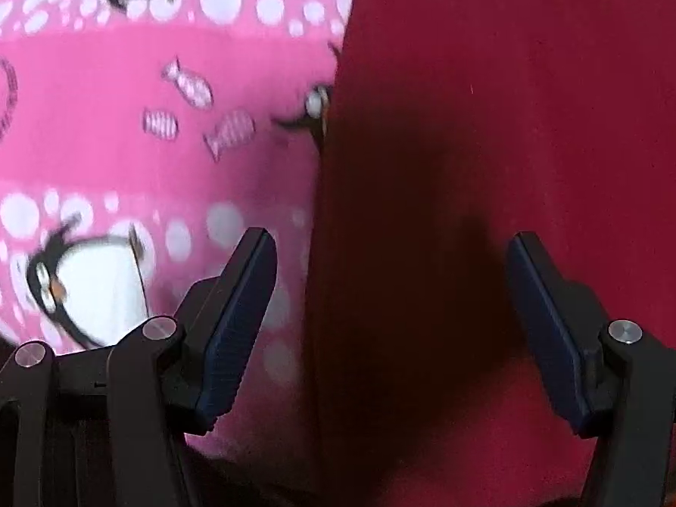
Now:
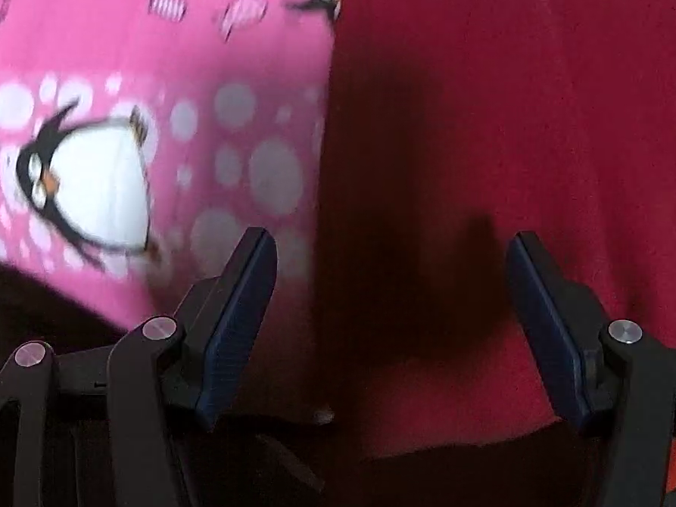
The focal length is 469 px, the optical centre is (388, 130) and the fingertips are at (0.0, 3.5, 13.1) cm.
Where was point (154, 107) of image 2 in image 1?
[150, 227]
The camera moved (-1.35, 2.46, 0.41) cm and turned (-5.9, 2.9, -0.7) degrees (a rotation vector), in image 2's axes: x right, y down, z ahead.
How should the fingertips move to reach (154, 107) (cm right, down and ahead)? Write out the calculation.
Same point in image 1: (150, 227)
Lens distortion: too large to triangulate
Depth ≈ 13.6 cm
Right of the camera ≈ -7.5 cm
Down from the camera ≈ -0.7 cm
Offset = (right, down, depth) - fingertips = (-7.5, -0.7, 13.6) - (0.0, 3.5, 13.1) = (-7.5, -4.2, 0.5) cm
Would closing now pinch that exact spot? no
